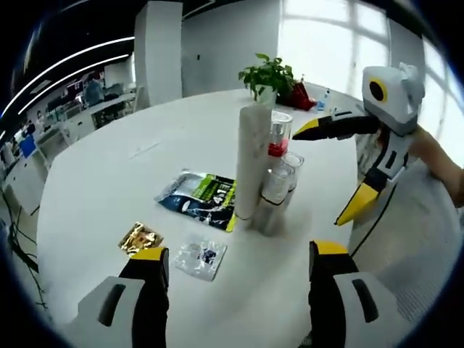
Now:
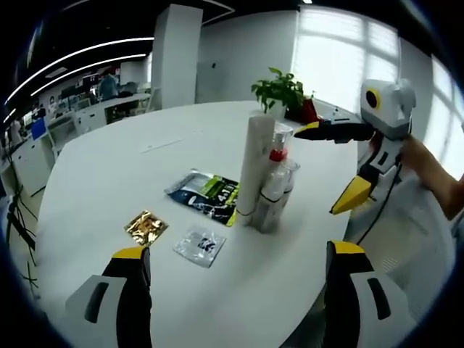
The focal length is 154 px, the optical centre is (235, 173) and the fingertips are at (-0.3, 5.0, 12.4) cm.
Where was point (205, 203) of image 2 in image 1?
[200, 207]
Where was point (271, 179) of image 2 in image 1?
[272, 179]
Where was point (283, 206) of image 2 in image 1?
[286, 206]
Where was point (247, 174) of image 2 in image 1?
[244, 174]
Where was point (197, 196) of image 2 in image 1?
[191, 200]
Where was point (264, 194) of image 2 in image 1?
[266, 197]
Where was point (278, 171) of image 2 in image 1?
[280, 170]
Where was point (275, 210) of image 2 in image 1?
[279, 211]
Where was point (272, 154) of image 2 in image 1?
[270, 149]
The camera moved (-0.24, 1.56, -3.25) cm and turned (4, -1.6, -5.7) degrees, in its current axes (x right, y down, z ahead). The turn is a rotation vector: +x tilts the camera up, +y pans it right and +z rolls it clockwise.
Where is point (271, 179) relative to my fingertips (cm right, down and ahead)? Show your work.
Match in image 1: (272, 179)
Lens distortion: small
Corrected for the turn = (272, 179) rotated by (-4, 1.6, 5.7) degrees = (275, 194)
Parallax in y = 194 - 179 = 15 px
Pixels from centre = 194 - 173 = 21 px
Depth = (focal length * move down - pixels from centre * move ahead) / parallax = (154 * 1.56 - 21 * (-3.25)) / 15 = (240.24 - (-68.25)) / 15 = 308.49 / 15 = 20.6 cm
Right of the camera = (x - centre x) * depth / focal length = (271 - 235) * 20.6 / 154 = 4.8 cm
Down from the camera = (y - centre y) * depth / focal length = (179 - 173) * 20.6 / 154 = 0.8 cm
Offset = (right, down, depth) - fingertips = (4.8, 0.8, 20.6) - (-0.3, 5.0, 12.4) = (5.1, -4.2, 8.2) cm
Would closing now pinch that exact spot? no
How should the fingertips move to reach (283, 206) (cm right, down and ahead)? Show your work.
Match in image 1: (286, 206)
Lens distortion: small
Corrected for the turn = (286, 206) rotated by (-4, 1.6, 5.7) degrees = (288, 223)
Parallax in y = 223 - 206 = 17 px
Pixels from centre = 223 - 173 = 50 px
Depth = (focal length * move down - pixels from centre * move ahead) / parallax = (154 * 1.56 - 50 * (-3.25)) / 17 = (240.24 - (-162.5)) / 17 = 402.74 / 17 = 23.7 cm
Right of the camera ≈ 7.7 cm
Down from the camera ≈ 5.3 cm
Offset = (right, down, depth) - fingertips = (7.7, 5.3, 23.7) - (-0.3, 5.0, 12.4) = (8.0, 0.3, 11.3) cm
Would closing now pinch that exact spot? no
